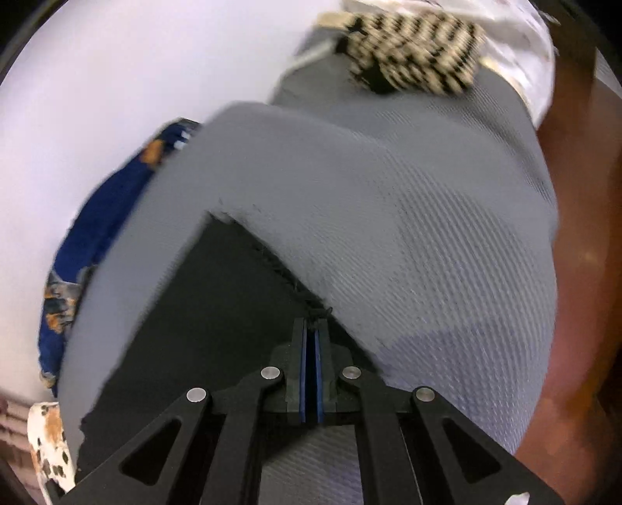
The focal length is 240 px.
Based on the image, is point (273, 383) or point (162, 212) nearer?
point (273, 383)

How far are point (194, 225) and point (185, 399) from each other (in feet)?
0.747

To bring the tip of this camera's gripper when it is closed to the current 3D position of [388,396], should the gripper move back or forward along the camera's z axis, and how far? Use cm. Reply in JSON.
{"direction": "back", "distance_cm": 6.4}

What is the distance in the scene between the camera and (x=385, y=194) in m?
0.166

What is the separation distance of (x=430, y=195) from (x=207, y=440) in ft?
0.602

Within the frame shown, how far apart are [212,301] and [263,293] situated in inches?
2.05

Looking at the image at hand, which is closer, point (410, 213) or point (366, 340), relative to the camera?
point (366, 340)

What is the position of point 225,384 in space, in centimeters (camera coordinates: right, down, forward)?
(-6.0, 8.6, 15.1)

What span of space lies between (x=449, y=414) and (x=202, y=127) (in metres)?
0.535

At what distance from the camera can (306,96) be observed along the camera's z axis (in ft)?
1.376

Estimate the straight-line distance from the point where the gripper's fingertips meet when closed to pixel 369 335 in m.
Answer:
0.034

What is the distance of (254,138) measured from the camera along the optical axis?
275 millimetres

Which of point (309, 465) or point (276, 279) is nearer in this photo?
point (309, 465)

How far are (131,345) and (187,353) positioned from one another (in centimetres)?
11.5

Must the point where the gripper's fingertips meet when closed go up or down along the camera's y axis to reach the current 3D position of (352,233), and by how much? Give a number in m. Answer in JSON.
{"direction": "up", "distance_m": 0.059}

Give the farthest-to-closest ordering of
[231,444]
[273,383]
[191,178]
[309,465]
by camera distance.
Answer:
[191,178], [309,465], [273,383], [231,444]

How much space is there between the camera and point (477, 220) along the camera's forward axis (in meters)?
0.131

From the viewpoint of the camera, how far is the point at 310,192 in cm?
19.6

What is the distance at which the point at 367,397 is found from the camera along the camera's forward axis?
0.065 metres

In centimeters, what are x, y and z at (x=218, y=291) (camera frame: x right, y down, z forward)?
(-7.4, 2.1, 18.6)

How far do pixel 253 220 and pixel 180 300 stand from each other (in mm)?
103

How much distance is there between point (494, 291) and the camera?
111 mm

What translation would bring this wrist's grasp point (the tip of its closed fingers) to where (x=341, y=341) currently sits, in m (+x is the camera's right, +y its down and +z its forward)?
(0.018, 0.009, 0.008)

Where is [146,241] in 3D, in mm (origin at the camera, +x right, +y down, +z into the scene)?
(-238, -34, 294)

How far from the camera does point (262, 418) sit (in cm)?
6.2

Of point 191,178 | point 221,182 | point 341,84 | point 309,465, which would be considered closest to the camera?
point 309,465

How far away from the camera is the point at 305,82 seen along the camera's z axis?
1.380 ft
